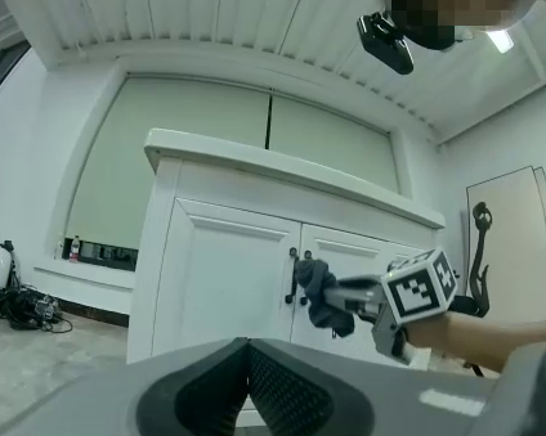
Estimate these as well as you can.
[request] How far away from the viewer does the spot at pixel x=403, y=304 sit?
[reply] 0.201 m.
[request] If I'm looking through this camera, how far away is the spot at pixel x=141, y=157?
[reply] 1.462 m.
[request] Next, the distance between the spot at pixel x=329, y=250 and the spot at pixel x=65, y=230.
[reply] 1.968 m.
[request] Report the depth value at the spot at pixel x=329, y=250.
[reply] 0.458 m.
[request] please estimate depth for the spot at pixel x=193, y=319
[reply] 0.310 m.
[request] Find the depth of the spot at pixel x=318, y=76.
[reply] 1.984 m.
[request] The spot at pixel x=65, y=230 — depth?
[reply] 1.089 m.
